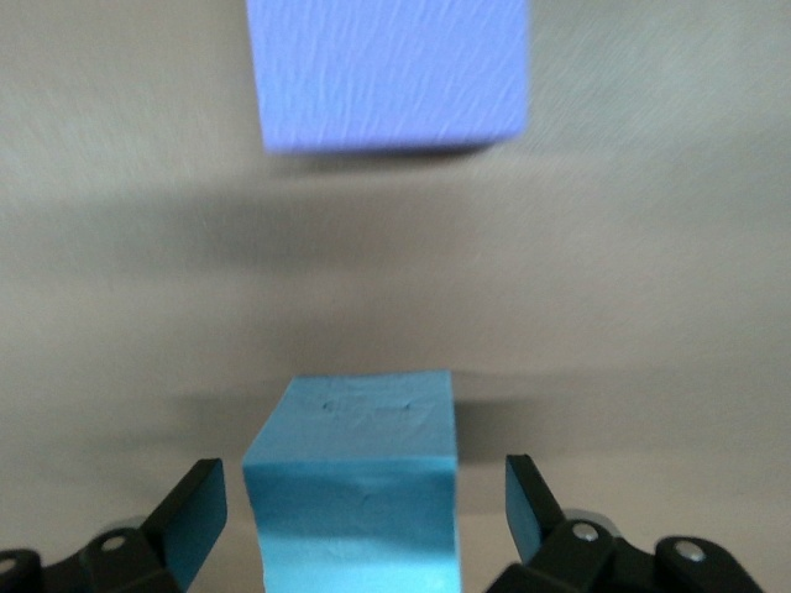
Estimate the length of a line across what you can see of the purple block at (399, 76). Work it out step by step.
Physical size ~ 5.9 cm
Edge pixels: (255, 76), (528, 76)
Size in the image = 528 - 255 = 273 px
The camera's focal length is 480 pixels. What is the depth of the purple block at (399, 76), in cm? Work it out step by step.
Depth = focal length * physical size / size in the image = 480 * 5.9 / 273 = 10.4 cm
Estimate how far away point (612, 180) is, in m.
0.160
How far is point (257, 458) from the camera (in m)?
0.133
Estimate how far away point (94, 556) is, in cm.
10.1
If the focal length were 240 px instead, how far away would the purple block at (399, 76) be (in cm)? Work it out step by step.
Depth = focal length * physical size / size in the image = 240 * 5.9 / 273 = 5.2 cm
